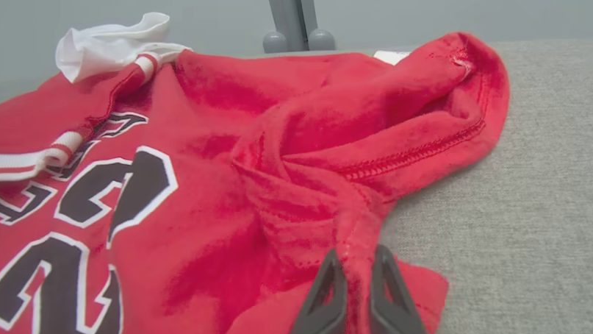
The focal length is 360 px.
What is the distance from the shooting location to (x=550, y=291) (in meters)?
0.107

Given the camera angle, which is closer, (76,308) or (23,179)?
(76,308)

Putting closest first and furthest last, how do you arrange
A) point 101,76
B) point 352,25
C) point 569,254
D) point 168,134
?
point 569,254 → point 168,134 → point 101,76 → point 352,25

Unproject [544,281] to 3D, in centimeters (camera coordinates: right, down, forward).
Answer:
(8.5, 3.9, 11.1)

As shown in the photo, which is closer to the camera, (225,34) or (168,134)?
(168,134)

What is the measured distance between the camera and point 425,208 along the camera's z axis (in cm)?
14.3

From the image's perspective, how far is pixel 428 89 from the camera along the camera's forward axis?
0.570 ft

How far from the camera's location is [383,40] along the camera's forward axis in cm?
56.8

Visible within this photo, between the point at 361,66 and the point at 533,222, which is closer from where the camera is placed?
the point at 533,222

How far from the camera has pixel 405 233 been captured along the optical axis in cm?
13.6

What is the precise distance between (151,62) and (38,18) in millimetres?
544

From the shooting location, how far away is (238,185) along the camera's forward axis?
147 mm

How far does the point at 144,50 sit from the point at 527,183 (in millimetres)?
234

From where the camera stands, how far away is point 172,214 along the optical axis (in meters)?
0.135

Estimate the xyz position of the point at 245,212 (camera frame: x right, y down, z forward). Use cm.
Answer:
(-1.9, 1.7, 13.8)

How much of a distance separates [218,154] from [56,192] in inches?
3.47

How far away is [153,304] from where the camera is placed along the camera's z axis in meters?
0.110

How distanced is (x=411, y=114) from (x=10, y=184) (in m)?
0.198

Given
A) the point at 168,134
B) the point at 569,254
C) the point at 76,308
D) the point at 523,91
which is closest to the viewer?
the point at 569,254

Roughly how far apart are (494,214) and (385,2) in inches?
18.56

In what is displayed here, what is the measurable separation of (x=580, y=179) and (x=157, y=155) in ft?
0.582

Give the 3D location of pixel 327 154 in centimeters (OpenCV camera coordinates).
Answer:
(1.2, -0.5, 13.9)

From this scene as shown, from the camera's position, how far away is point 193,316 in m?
0.110
